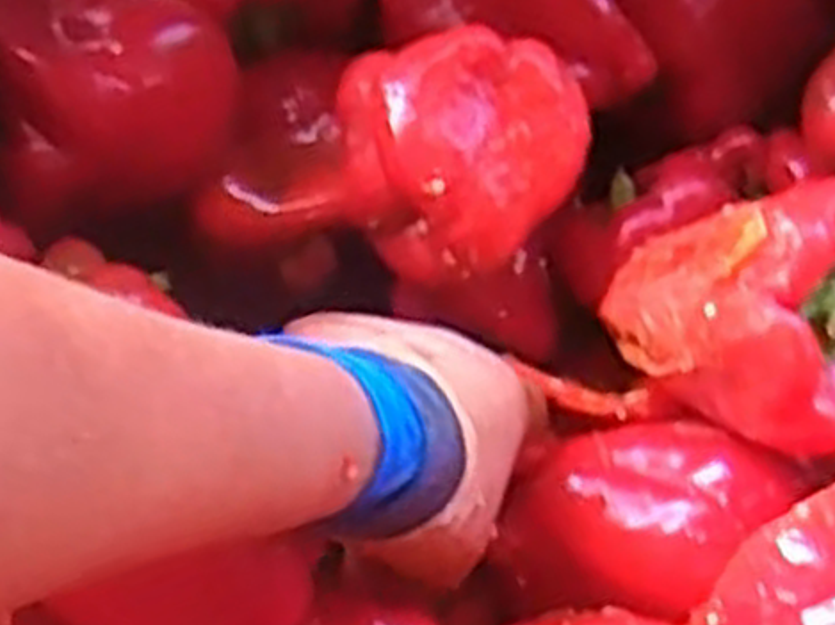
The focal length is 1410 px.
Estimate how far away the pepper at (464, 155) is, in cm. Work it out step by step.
Opposite edges: (464, 24), (464, 279)
Real size: about 9.1 cm
Size in pixels = 279 - 24 = 255 px
Distance = focal length * real size / size in pixels = 1410 * 9.1 / 255 = 50.3 cm
